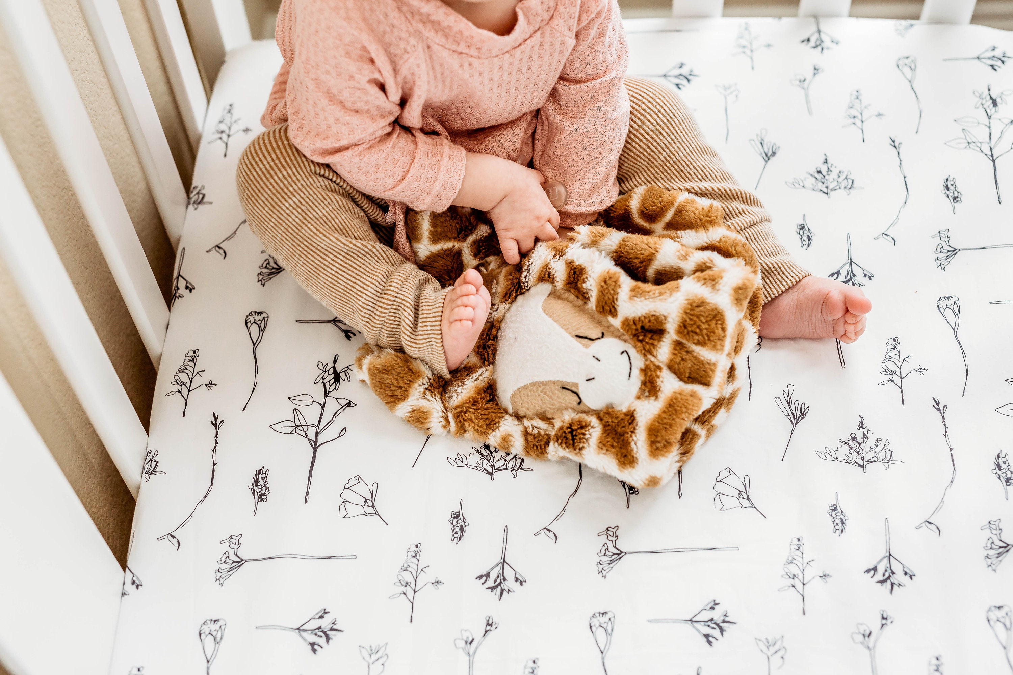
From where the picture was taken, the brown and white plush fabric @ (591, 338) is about 93.6cm away.
